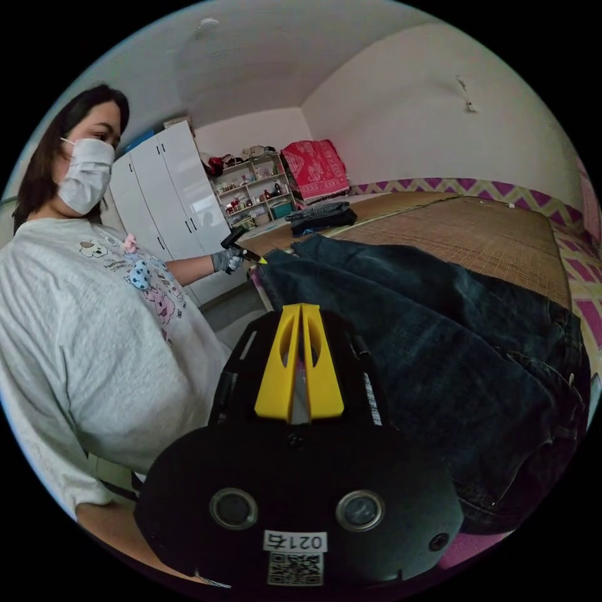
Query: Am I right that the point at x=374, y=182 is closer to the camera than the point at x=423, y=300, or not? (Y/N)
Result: N
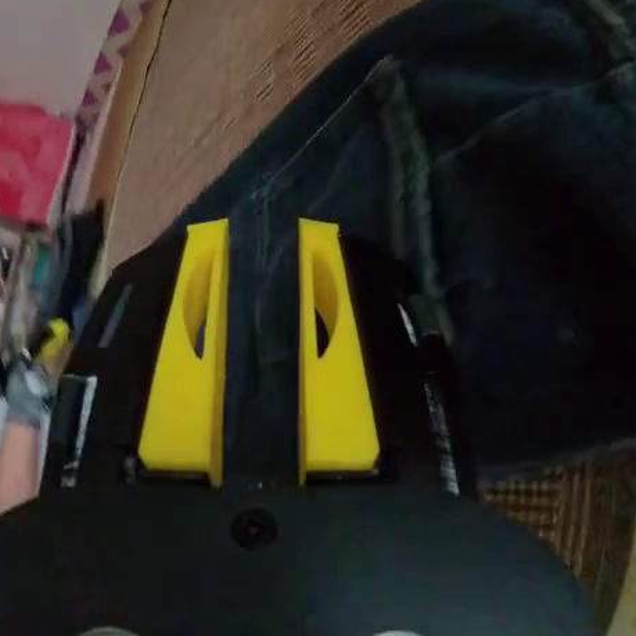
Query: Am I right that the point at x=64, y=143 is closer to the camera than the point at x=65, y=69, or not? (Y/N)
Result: N
